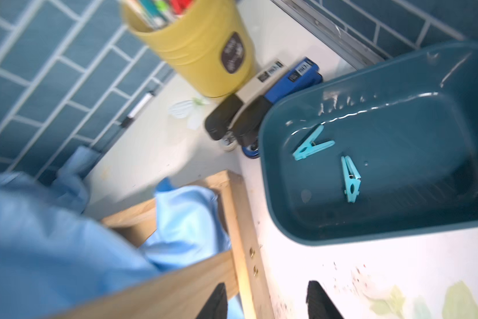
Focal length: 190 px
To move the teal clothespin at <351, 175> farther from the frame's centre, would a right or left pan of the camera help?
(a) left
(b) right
a
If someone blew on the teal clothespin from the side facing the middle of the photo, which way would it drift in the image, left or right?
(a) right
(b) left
a
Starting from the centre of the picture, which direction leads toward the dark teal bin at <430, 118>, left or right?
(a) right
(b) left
a
